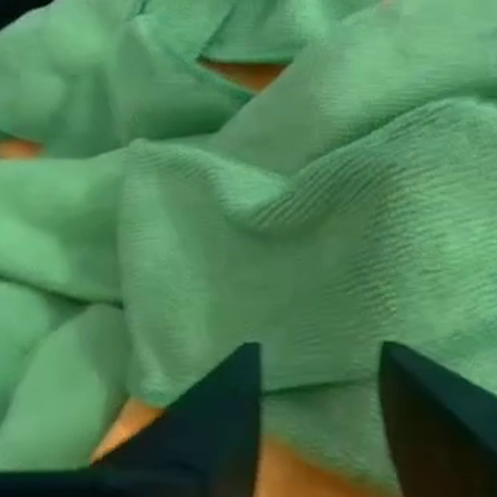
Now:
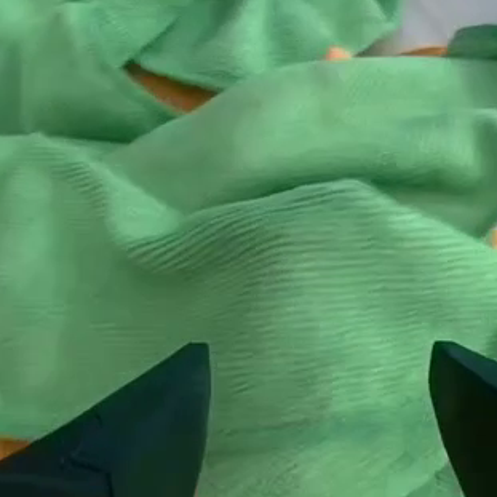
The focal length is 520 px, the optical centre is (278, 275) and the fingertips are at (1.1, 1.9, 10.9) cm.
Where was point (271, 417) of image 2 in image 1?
[424, 334]
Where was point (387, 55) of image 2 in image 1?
out of view
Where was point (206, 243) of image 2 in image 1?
[323, 191]
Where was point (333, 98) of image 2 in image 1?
[405, 32]
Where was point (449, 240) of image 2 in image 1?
out of view
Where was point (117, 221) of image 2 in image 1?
[231, 196]
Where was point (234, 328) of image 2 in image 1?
[368, 260]
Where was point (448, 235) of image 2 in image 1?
out of view
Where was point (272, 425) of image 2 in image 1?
[428, 341]
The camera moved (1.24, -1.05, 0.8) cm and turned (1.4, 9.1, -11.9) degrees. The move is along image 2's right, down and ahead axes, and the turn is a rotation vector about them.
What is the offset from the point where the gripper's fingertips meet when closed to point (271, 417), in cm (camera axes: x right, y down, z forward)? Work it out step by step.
Match in image 1: (424, 334)
Lens distortion: small
With the camera's turn undone = (424, 334) rotated by (-1.4, -9.1, 11.9) degrees = (323, 365)
Disparity in x = 323 − 271 = 52 px
Pixels from centre = 323 − 278 = 45 px
Depth = (focal length × move right − pixels from centre × move ahead) / disparity = (520 × 1.24 − 45 × 0.8) / 52 = (644.8 − 36) / 52 = 608.8 / 52 = 11.7 cm
Right of the camera = (x − centre x) × depth / focal length = (271 − 278) × 11.7 / 520 = -0.2 cm
Down from the camera = (y − centre y) × depth / focal length = (417 − 275) × 11.7 / 520 = 3.2 cm
Offset = (right, down, depth) − fingertips = (-0.2, 3.2, 11.7) − (1.1, 1.9, 10.9) = (-1.3, 1.3, 0.8) cm
Between the fingers? maybe
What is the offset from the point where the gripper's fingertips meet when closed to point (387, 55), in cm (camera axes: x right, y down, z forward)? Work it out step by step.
Match in image 1: out of view, so can't triangulate
Depth ≈ 29.8 cm
Right of the camera = (x − centre x) × depth / focal length = (387 − 278) × 29.8 / 520 = 6.2 cm
Down from the camera = (y − centre y) × depth / focal length = (55 − 275) × 29.8 / 520 = -12.6 cm
Offset = (right, down, depth) − fingertips = (6.2, -12.6, 29.8) − (1.1, 1.9, 10.9) = (5.1, -14.5, 18.9) cm
Between the fingers? no
